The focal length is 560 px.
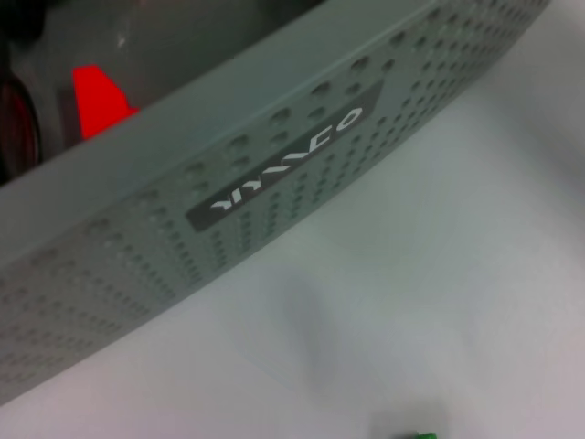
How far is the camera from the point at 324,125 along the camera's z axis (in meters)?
0.134

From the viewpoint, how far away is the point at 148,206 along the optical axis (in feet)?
0.354

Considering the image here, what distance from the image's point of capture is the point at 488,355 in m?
0.232

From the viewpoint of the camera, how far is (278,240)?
0.237 metres

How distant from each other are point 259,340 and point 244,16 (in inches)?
5.88

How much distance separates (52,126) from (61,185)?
0.178 metres

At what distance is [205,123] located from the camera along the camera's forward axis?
0.274ft

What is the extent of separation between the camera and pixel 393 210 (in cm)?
24.4

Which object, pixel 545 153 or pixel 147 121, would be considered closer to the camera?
pixel 147 121

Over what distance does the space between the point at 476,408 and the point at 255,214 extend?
130 millimetres

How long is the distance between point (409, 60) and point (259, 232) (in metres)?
0.080

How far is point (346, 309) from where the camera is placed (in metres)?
0.232

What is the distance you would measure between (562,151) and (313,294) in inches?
5.29

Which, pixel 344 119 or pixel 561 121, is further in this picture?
pixel 561 121

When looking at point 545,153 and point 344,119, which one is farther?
point 545,153

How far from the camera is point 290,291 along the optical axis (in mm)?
232

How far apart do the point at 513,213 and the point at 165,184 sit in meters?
0.190

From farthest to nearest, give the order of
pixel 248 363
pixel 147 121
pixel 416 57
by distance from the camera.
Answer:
pixel 248 363 → pixel 416 57 → pixel 147 121

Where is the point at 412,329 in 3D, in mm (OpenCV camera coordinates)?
(52, 44, 232)

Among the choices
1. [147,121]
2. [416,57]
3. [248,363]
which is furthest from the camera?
[248,363]

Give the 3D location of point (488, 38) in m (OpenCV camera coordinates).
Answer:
(0.066, -0.060, 0.183)

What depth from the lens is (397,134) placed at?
0.211 meters

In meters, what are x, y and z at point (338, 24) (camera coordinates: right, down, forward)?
(0.008, -0.031, 0.088)
